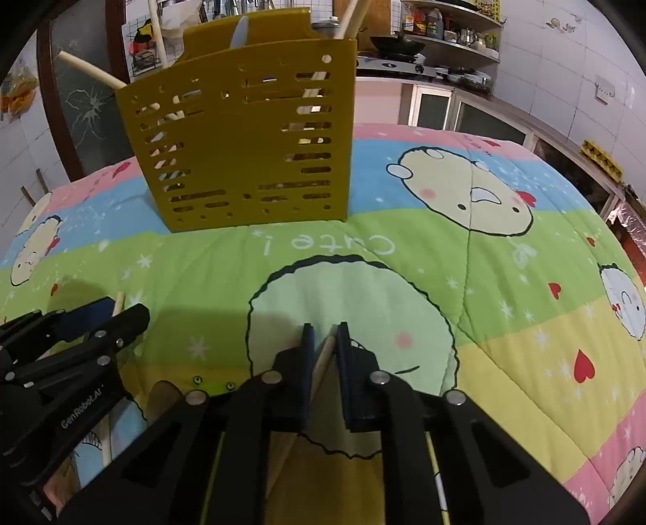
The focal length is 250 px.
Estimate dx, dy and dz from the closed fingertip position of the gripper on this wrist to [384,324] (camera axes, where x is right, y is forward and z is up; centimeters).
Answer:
(3.1, -0.3, 0.5)

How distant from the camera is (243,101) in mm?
113

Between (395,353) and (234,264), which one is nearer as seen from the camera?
(395,353)

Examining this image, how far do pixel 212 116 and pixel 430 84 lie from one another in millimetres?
1377

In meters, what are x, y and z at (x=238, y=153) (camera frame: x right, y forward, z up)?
(-0.054, 0.140, 0.070)

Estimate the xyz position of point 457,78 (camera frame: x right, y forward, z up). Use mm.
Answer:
(924, 1162, 1289)

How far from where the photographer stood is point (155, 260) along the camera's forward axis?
0.158 m

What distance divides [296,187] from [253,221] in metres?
0.044

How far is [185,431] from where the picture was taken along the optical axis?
51 millimetres

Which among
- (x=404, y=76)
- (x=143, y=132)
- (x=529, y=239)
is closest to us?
(x=143, y=132)

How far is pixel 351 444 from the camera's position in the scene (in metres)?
0.088

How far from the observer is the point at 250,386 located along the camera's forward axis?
7.3 cm

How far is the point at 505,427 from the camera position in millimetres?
81

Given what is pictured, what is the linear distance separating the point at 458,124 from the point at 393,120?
1.405 ft

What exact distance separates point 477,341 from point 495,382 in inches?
1.05

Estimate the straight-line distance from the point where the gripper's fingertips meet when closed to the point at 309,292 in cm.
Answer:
2.5

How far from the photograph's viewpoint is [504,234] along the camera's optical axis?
0.540 feet

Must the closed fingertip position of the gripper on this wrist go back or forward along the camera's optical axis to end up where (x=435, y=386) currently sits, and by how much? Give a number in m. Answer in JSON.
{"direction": "back", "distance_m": 0.026}

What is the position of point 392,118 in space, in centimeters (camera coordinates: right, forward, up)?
(36.8, 113.5, 78.4)

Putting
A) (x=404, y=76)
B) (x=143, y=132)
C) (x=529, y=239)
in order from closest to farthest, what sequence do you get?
(x=143, y=132) < (x=529, y=239) < (x=404, y=76)

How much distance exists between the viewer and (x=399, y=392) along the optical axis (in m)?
0.071

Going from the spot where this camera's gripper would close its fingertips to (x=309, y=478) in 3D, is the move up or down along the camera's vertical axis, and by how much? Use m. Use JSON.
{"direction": "down", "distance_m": 0.054}

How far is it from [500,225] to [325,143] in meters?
0.158

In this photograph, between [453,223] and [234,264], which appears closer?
[234,264]

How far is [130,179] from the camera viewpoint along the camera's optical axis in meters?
0.241

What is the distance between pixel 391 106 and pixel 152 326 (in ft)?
4.469

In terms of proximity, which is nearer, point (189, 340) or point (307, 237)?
point (189, 340)
